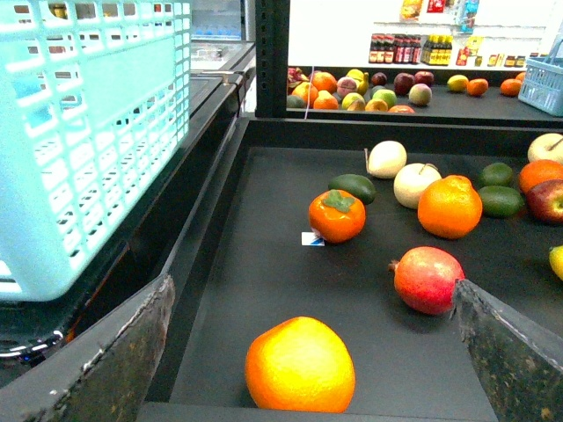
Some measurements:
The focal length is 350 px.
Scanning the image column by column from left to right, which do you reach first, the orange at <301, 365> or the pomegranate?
the orange
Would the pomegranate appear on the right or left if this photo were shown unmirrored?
right
